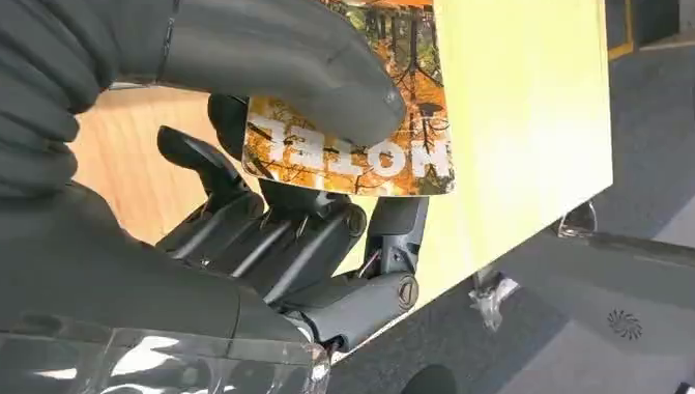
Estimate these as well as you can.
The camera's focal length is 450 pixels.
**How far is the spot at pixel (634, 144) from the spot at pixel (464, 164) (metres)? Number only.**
2.40

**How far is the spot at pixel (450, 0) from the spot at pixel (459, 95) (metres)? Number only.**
0.07

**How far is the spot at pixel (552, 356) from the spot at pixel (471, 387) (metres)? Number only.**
0.58

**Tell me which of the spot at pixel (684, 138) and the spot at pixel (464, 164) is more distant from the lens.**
spot at pixel (684, 138)

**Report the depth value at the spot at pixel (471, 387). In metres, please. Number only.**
1.63

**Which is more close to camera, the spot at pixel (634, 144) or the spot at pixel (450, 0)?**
spot at pixel (450, 0)

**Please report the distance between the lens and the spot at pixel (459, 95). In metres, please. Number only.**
0.34

